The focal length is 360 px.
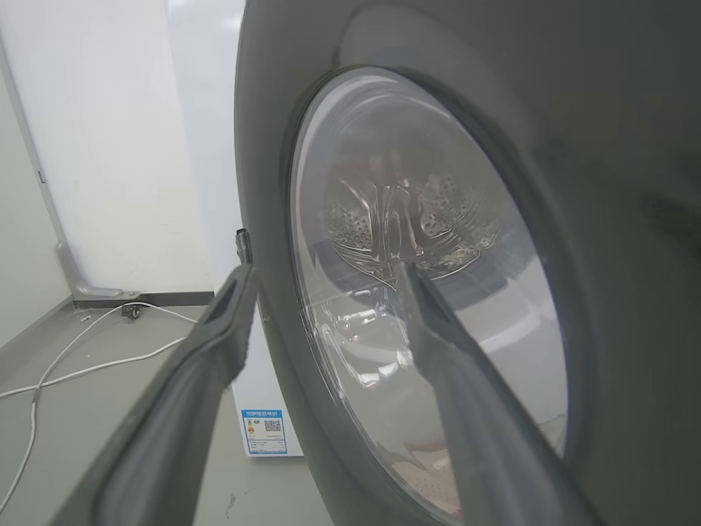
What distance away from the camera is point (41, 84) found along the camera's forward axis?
2.957 feet

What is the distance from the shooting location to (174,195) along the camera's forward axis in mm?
1054

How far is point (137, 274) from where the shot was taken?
1166mm

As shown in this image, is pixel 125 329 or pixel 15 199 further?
pixel 125 329

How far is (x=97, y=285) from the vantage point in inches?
46.30

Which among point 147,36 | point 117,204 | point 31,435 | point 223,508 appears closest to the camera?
point 223,508

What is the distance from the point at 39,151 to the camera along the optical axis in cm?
97.9

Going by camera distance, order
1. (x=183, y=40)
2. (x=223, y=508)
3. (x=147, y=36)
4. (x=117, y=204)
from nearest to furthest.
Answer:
(x=183, y=40)
(x=223, y=508)
(x=147, y=36)
(x=117, y=204)

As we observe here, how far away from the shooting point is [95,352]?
3.282 ft

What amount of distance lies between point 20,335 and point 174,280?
434 mm

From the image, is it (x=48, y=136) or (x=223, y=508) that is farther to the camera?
(x=48, y=136)

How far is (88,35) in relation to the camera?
33.76 inches

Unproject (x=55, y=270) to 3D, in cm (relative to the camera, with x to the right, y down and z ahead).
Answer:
(-92.3, 2.5, 107.8)

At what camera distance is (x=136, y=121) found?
95.7 centimetres

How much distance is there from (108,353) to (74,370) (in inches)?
3.51

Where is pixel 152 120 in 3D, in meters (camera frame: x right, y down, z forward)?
(-0.547, -0.394, 0.957)

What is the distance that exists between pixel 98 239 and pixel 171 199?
0.294 m

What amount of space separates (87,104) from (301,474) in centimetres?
106.8

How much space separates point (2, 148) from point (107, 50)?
387 millimetres

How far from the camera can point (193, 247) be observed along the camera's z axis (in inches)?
44.36

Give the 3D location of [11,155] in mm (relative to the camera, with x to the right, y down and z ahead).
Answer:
(-923, -291, 909)

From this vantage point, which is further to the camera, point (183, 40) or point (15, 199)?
point (15, 199)

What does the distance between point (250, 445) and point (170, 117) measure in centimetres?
84.6
